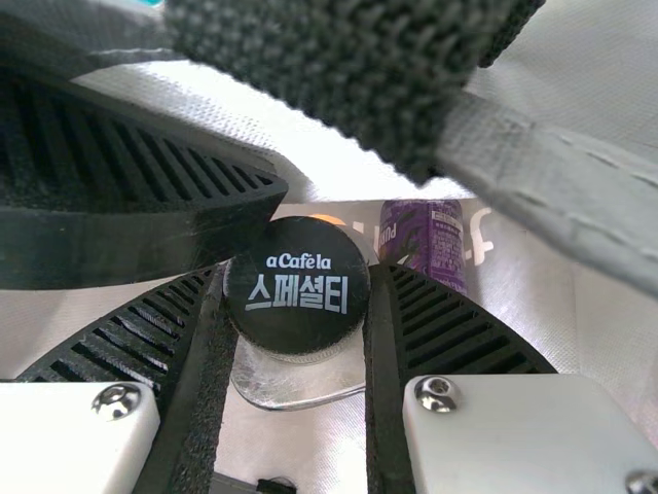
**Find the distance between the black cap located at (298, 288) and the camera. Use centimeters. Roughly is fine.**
10 centimeters

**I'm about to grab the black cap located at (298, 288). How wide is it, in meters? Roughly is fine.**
0.04 meters

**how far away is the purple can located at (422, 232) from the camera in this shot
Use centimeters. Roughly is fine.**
24 centimeters

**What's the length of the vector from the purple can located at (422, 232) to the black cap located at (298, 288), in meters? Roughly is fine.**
0.15 meters

